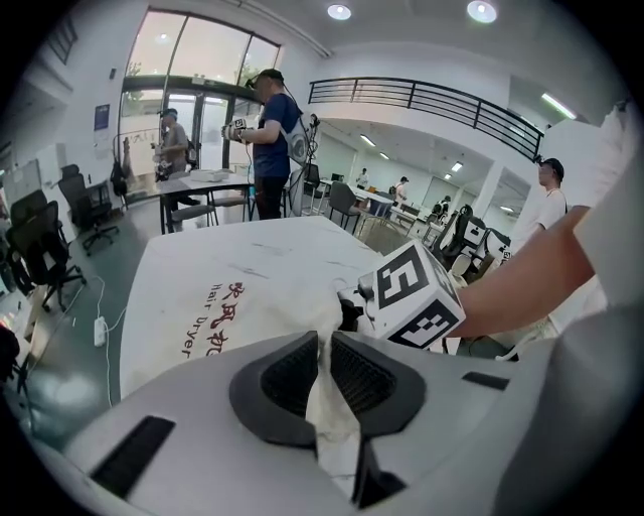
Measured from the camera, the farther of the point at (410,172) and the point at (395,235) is the point at (410,172).
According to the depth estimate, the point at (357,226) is 2.8 m from the camera.
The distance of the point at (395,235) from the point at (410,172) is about 3.2 m.
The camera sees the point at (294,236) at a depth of 0.5 m.
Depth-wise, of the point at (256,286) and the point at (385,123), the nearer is the point at (256,286).
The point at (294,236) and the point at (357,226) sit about 2.4 m from each other.
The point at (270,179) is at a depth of 1.0 m.
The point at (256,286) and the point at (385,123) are 4.4 m apart.
